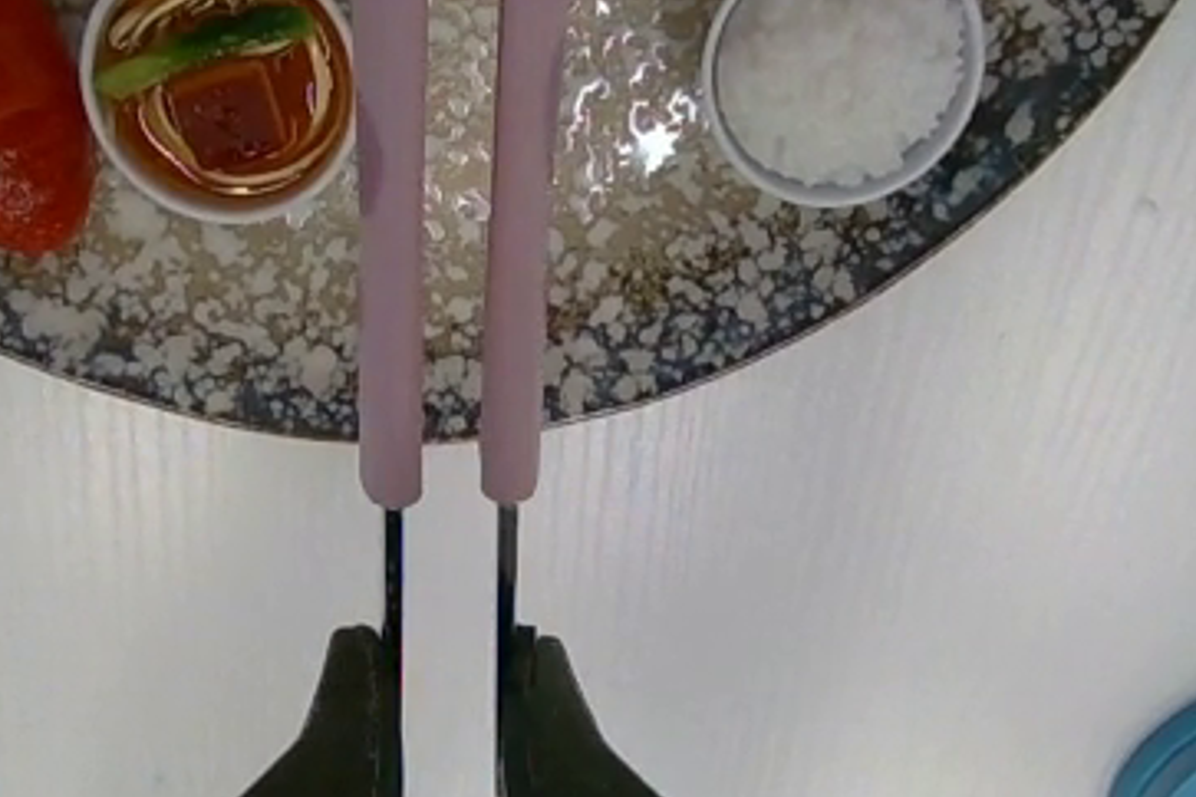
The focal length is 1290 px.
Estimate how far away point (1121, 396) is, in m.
0.262
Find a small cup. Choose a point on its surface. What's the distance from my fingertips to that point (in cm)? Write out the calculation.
Where the fingertips would meet: at (472, 659), depth ≈ 14.9 cm
Small cup: at (927, 153), depth ≈ 20.1 cm
Forward = object depth - fingertip depth = 20.1 - 14.9 = 5.2 cm
Right of the fingertips ≈ 7.1 cm
Down from the fingertips ≈ -7.3 cm
Distance = √(forward² + right² + down²) = √(5.2² + 7.1² + (-7.3)²) = 11.4 cm
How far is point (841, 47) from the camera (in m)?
0.190
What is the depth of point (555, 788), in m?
0.094
